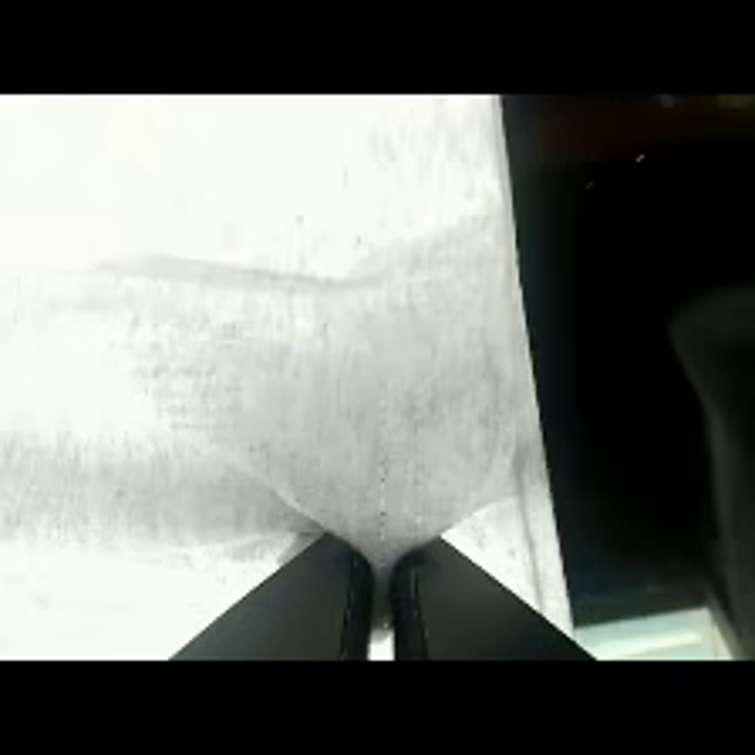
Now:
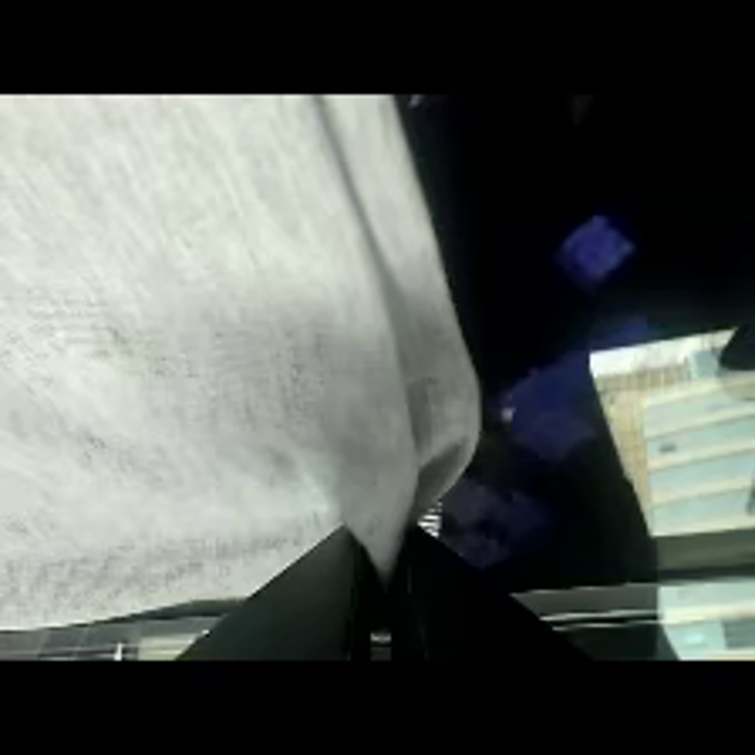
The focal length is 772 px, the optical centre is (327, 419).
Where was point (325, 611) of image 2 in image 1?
on the gripper
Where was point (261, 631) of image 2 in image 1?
on the gripper
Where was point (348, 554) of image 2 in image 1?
on the gripper
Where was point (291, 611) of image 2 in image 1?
on the gripper
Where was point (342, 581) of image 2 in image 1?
on the gripper
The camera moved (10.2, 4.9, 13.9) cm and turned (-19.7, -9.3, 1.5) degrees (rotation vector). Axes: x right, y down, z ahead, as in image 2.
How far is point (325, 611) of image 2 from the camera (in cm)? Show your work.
Match in image 1: it moves with the camera, so can't triangulate
Estimated depth ≈ 11.3 cm
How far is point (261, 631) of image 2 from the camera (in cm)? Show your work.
Match in image 1: it moves with the camera, so can't triangulate
Estimated depth ≈ 10.5 cm
